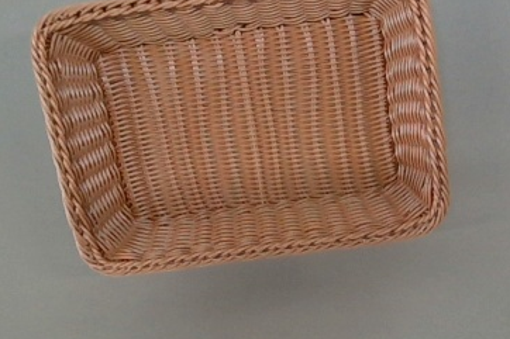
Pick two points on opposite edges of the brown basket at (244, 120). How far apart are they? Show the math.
Physical size ≈ 33.8 cm
Edges: (52, 147), (438, 94)
Size in the image = √((438 - 52)² + (147 - 94)²) = 390 px
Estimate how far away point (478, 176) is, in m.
0.547
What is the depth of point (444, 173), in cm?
47.9
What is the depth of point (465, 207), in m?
0.552
